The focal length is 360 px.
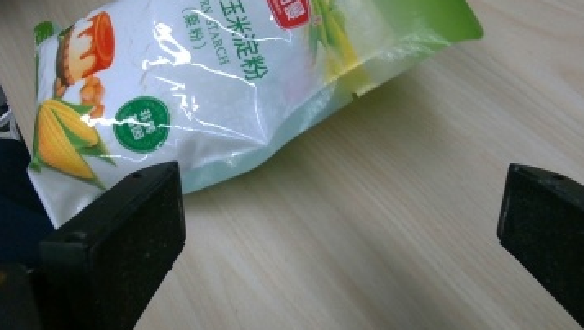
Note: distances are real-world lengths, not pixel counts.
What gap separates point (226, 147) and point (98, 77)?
0.231 ft

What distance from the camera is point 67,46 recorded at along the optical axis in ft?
0.595

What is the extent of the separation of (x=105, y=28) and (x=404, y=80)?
15.2 centimetres

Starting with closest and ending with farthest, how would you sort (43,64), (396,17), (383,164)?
1. (396,17)
2. (383,164)
3. (43,64)

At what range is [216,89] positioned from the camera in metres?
0.160

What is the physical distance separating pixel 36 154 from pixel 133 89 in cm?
5.1

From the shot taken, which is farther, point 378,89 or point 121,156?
point 378,89

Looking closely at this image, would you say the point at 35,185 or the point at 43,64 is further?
the point at 43,64

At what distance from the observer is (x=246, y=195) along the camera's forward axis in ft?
0.590

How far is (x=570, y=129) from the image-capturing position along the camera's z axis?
0.475 ft

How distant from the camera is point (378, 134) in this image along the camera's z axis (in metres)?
0.170

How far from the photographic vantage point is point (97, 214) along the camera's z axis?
69 millimetres

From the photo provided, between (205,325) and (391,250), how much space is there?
0.090m

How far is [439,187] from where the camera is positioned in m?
0.153

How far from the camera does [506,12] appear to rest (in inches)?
6.74

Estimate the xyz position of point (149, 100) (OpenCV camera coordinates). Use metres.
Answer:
(-0.063, -0.029, 0.159)

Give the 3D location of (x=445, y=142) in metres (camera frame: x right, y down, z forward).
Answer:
(0.070, -0.010, 0.159)

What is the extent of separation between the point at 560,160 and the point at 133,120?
0.600 ft

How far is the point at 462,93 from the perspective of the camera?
16.4 cm

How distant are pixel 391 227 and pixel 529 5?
0.433 ft

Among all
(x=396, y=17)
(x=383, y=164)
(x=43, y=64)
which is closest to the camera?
(x=396, y=17)

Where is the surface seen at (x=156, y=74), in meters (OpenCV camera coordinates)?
(-0.061, -0.041, 0.163)

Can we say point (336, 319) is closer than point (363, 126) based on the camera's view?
Yes
